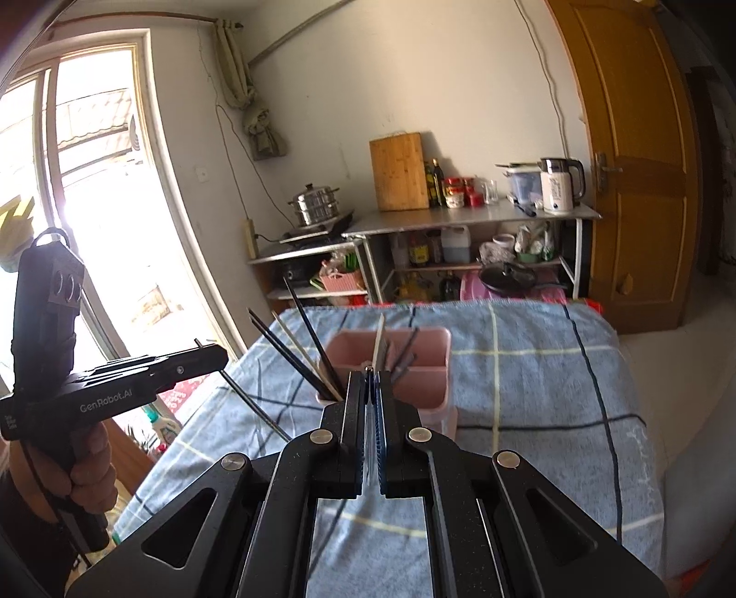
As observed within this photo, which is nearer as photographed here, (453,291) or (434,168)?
(434,168)

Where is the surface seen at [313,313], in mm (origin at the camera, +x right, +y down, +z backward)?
(-135, 10, -726)

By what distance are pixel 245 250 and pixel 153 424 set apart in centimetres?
110.6

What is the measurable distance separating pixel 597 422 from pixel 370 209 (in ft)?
5.43

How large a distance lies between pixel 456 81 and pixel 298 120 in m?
1.00

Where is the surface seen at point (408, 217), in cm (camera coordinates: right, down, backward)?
(21.1, -45.6, -135.8)

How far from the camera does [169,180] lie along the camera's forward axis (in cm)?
110.7

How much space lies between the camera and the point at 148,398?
0.375ft

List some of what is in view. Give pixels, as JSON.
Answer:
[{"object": "thin dark chopstick", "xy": [256, 407]}]

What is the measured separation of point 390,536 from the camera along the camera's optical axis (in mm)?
236

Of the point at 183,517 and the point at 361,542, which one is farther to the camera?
the point at 361,542

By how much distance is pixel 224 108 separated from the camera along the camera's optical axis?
1248mm

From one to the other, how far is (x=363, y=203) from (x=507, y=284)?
0.99 meters

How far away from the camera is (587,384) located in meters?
0.31

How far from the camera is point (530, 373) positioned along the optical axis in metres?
0.38

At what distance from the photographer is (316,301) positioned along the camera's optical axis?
6.000ft

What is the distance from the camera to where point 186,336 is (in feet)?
8.60

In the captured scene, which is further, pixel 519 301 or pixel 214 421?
pixel 519 301
